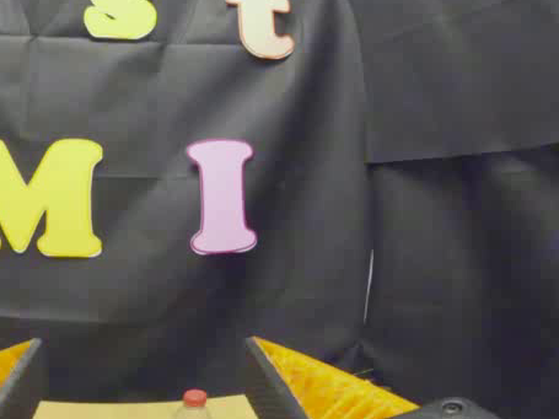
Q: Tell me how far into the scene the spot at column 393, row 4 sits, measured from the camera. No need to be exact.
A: 98 cm
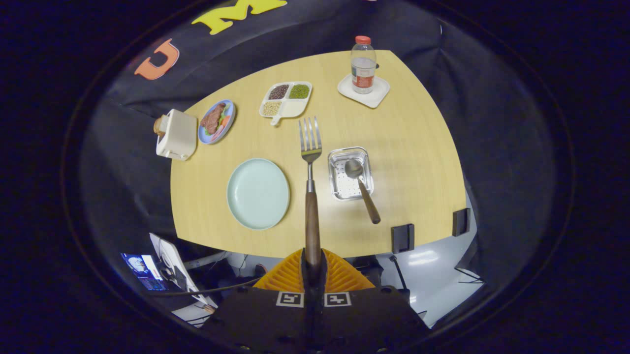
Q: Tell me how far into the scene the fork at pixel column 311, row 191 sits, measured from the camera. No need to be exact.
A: 14 cm
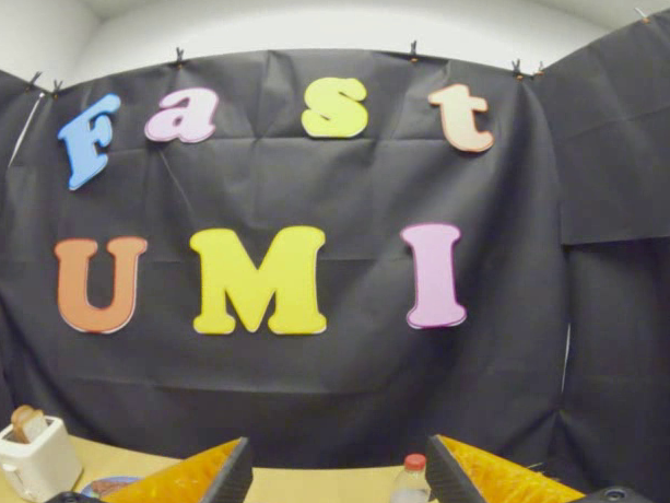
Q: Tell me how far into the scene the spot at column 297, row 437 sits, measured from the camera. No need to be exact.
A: 78 cm
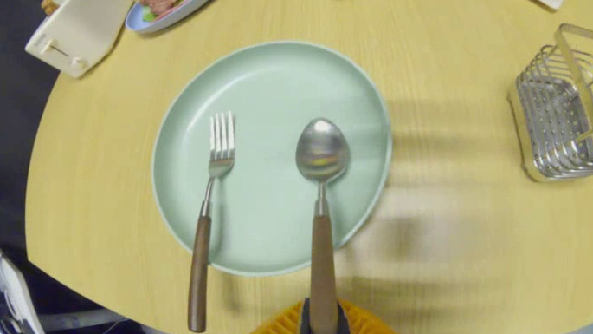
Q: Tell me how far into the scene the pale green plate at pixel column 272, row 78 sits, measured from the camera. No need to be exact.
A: 24 cm
